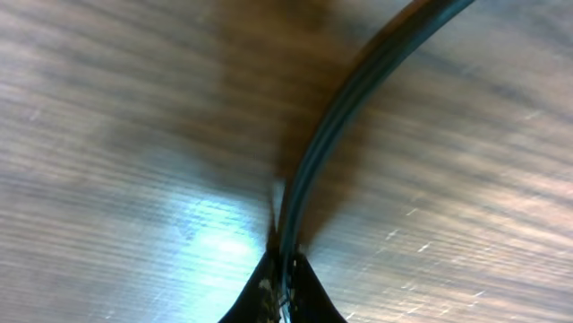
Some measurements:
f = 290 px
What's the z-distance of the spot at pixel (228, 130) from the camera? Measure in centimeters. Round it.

About 7 cm

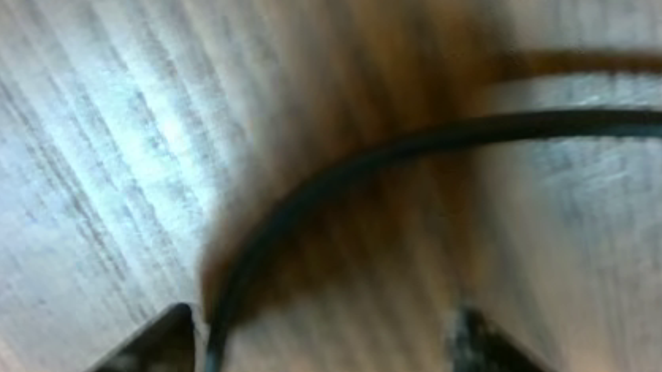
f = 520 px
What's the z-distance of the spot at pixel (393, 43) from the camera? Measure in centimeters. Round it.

About 7 cm

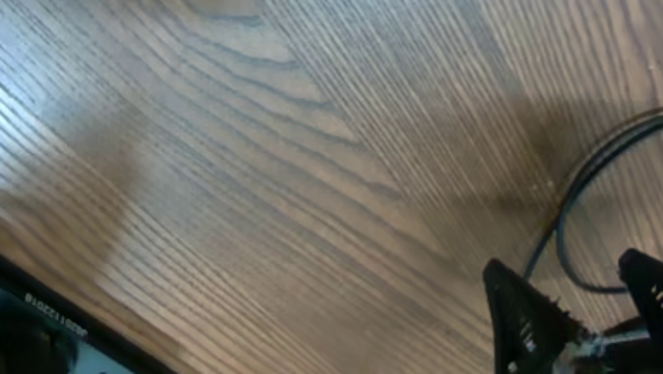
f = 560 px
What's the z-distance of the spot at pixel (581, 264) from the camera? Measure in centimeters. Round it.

About 42 cm

